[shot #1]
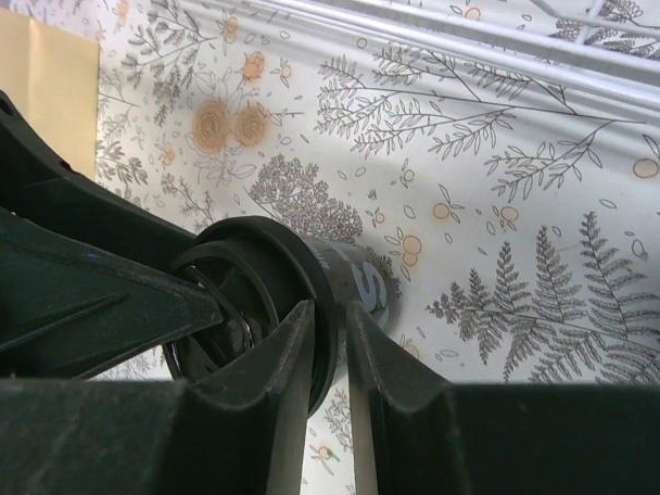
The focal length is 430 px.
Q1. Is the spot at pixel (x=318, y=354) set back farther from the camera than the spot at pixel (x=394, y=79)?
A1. no

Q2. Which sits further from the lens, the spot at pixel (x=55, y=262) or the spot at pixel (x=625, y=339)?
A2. spot at pixel (x=625, y=339)

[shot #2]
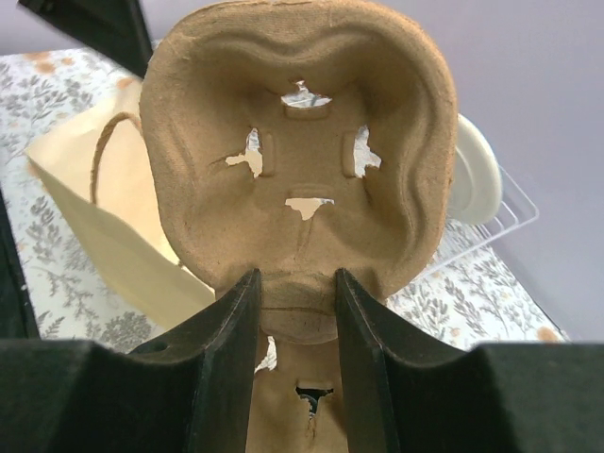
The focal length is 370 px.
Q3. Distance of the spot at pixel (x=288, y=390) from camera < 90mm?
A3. no

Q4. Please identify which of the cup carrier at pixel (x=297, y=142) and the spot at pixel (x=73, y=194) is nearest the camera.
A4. cup carrier at pixel (x=297, y=142)

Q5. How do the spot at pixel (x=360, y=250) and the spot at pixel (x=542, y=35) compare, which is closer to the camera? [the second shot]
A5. spot at pixel (x=360, y=250)

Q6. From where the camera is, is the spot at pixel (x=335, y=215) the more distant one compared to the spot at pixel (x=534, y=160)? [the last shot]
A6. no

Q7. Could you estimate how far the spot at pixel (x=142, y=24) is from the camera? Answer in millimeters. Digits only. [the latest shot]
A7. 275

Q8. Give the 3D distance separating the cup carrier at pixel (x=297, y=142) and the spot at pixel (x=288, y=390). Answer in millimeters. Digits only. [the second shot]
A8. 136

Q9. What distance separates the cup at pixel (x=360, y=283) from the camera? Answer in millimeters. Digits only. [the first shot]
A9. 194

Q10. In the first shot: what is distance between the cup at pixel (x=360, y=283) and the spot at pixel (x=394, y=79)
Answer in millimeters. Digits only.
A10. 118

